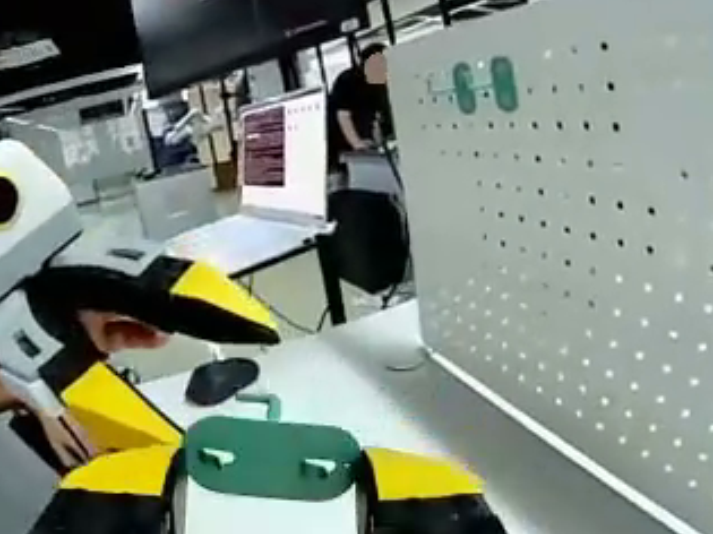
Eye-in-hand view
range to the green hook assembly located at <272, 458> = 11.2 cm
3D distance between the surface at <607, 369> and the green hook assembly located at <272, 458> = 30.9 cm
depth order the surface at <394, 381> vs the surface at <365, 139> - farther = The surface at <365, 139>
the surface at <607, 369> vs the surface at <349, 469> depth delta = 21.7 cm
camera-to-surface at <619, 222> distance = 29.2 cm
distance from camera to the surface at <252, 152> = 98.4 cm
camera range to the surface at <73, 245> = 20.6 cm
